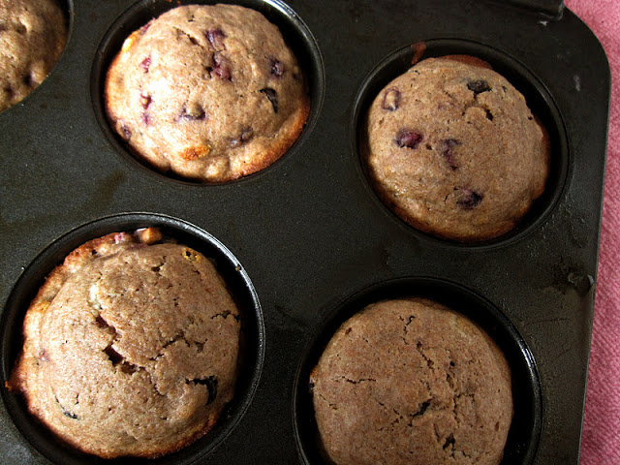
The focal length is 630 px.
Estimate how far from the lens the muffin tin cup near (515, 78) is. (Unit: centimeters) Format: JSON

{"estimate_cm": 20.9}

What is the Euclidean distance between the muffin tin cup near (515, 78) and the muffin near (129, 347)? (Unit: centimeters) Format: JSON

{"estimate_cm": 14.8}

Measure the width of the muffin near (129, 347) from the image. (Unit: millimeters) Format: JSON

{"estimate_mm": 62}

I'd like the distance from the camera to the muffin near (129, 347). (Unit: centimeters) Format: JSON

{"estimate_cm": 16.3}

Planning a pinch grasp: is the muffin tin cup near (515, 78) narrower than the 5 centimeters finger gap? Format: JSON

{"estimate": false}

